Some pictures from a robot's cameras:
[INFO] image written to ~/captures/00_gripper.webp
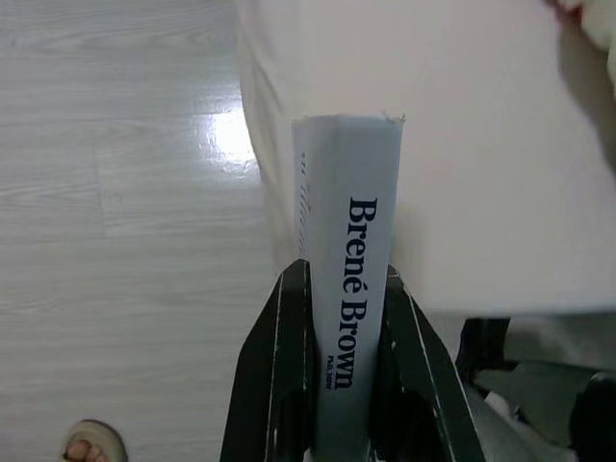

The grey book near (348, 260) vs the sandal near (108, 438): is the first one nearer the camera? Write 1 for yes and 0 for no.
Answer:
1
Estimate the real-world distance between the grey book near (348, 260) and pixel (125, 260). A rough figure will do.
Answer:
27 in
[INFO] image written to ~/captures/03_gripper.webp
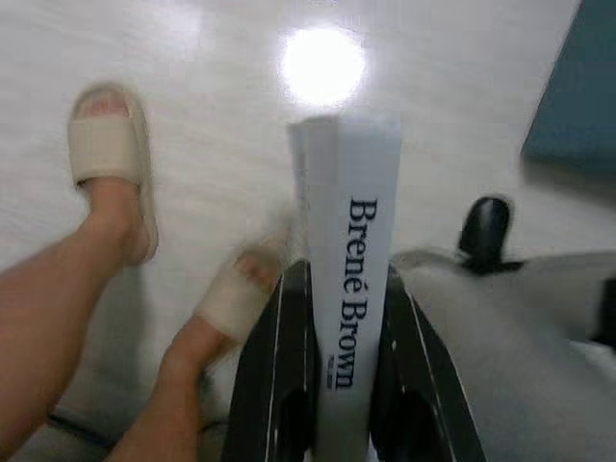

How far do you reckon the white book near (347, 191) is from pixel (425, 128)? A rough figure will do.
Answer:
22 in
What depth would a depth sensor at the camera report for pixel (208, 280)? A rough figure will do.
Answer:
24 in
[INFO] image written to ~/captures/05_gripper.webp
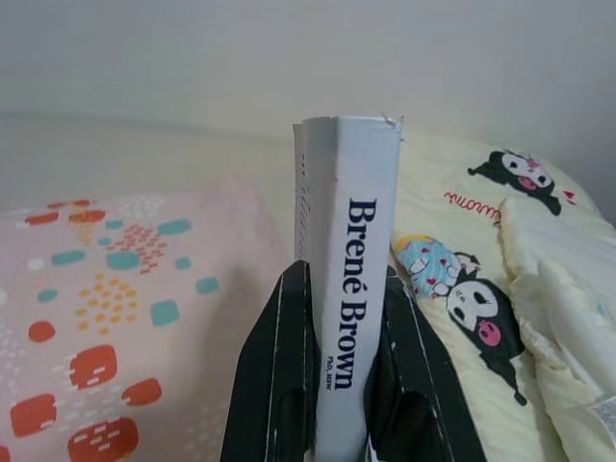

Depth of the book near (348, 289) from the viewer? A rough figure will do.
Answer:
3 in
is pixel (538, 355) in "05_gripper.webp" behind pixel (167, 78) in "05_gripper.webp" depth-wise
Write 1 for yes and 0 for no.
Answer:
0
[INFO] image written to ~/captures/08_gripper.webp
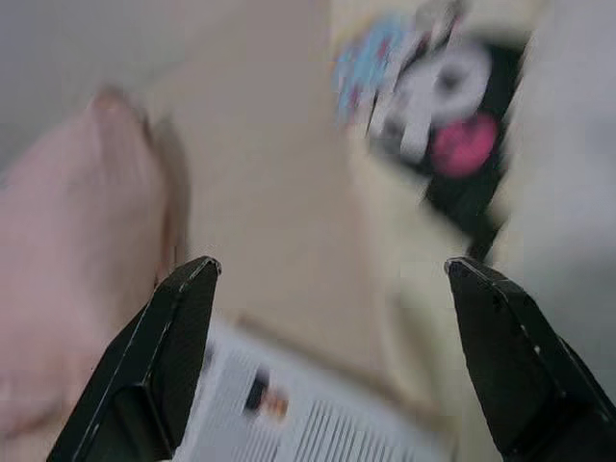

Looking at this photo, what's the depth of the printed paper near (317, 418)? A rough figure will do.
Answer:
9 in
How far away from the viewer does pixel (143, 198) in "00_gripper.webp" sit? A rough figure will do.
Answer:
25 in
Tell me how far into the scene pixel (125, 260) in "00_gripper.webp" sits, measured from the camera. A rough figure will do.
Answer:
26 in
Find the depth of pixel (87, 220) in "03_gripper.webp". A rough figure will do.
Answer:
19 in
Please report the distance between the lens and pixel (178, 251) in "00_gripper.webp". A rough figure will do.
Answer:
25 in
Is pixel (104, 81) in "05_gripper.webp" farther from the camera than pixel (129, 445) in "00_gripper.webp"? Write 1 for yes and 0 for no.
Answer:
1
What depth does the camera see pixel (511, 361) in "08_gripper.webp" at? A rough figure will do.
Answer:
3 in
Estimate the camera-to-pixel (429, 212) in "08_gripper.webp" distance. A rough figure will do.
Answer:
10 in
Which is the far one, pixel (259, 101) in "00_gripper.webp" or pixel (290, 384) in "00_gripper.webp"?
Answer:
pixel (259, 101) in "00_gripper.webp"
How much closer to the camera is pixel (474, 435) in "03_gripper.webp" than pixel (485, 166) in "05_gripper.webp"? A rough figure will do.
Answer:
33 in
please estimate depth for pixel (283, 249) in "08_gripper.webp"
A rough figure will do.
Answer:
13 in
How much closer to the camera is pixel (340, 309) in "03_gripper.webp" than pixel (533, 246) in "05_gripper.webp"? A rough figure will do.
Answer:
25 in
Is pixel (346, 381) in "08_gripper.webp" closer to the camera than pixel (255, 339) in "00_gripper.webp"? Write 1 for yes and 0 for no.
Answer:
0
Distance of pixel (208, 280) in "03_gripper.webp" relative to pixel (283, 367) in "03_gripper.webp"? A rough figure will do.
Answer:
22 in
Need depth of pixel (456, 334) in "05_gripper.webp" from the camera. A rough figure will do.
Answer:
23 in
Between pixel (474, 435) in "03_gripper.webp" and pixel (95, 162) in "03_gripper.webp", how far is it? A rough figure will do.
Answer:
22 in
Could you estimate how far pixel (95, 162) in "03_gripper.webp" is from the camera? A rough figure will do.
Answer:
20 in
